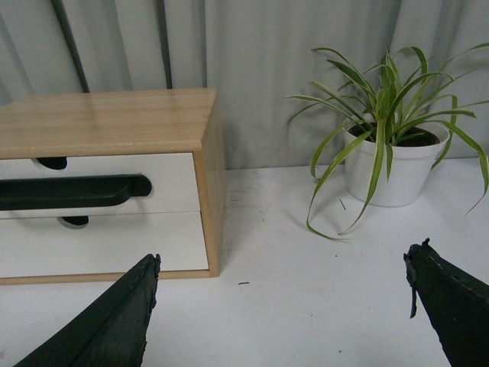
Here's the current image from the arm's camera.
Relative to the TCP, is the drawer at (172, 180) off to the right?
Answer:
Nope
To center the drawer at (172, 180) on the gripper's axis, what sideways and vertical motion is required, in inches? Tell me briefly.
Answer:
You'd move 3.6 inches left and 3.9 inches down.
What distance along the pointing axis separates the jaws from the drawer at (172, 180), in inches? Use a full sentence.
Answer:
Ignoring sideways offset, the drawer at (172, 180) is ahead of the fingertips along the approach axis by 9.1 inches.
